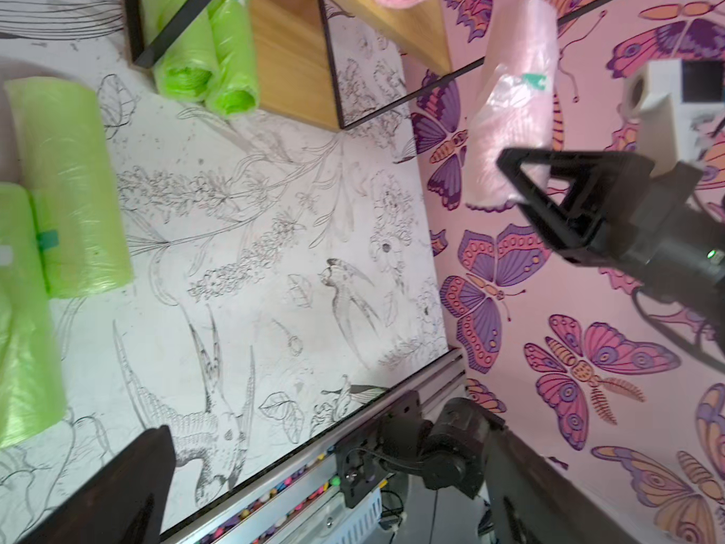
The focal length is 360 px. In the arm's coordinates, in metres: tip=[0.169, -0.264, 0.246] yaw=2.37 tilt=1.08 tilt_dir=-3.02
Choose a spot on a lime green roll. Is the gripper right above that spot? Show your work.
Lime green roll: pixel (185, 72)
Where the gripper would land: (68, 398)
Offset right in the image ~ 0.032 m
Offset up in the image ~ 0.251 m
Image right, in the arm's axes = (cos(yaw), sin(yaw)) = (cos(2.37), sin(2.37)) = (-0.717, 0.697)
Image up, in the arm's axes = (-sin(yaw), cos(yaw)) = (-0.697, -0.717)
Move = offset right * image right + offset up * image up = 0.032 * (-0.717, 0.697) + 0.251 * (-0.697, -0.717) = (-0.198, -0.158) m
New position = tip + move = (0.169, -0.264) + (-0.198, -0.158) = (-0.029, -0.422) m
Length of the move = sqrt((-0.198)**2 + (-0.158)**2) = 0.253 m
Lined up (within 0.02 m)? 0.253 >= 0.02, so no
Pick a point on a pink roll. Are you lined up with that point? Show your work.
Pink roll: pixel (512, 122)
Where the gripper would land: (68, 398)
Offset right in the image ~ 0.178 m
Offset up in the image ~ 0.180 m
Image right, in the arm's axes = (cos(yaw), sin(yaw)) = (cos(2.37), sin(2.37)) = (-0.717, 0.697)
Image up, in the arm's axes = (-sin(yaw), cos(yaw)) = (-0.697, -0.717)
Move = offset right * image right + offset up * image up = 0.178 * (-0.717, 0.697) + 0.180 * (-0.697, -0.717) = (-0.253, -0.005) m
New position = tip + move = (0.169, -0.264) + (-0.253, -0.005) = (-0.084, -0.269) m
Length of the move = sqrt((-0.253)**2 + (-0.005)**2) = 0.253 m
Lined up (within 0.02 m)? 0.253 >= 0.02, so no
